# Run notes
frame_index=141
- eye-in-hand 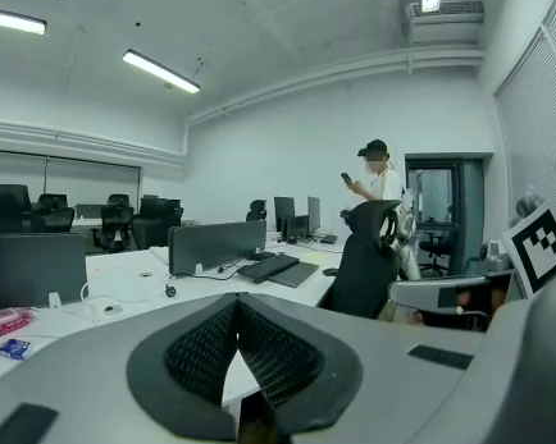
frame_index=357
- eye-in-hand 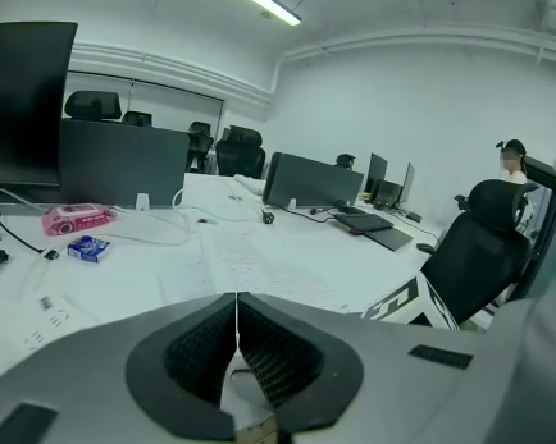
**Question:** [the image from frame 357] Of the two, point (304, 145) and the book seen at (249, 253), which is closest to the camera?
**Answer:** book seen at (249, 253)

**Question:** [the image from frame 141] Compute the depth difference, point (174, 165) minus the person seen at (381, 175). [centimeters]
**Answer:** 202

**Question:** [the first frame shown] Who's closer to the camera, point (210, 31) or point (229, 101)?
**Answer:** point (210, 31)

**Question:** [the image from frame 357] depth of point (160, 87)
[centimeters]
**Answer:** 250

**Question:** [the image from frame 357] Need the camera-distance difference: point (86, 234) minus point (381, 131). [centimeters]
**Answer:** -205

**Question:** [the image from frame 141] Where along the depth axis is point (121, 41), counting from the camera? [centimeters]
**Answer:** 139

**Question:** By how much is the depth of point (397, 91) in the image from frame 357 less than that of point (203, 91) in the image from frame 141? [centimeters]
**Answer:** 89

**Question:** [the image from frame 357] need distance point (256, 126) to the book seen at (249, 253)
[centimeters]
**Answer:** 402

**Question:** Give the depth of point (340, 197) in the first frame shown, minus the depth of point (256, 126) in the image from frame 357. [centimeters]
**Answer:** -132

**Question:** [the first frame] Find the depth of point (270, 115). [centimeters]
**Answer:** 292

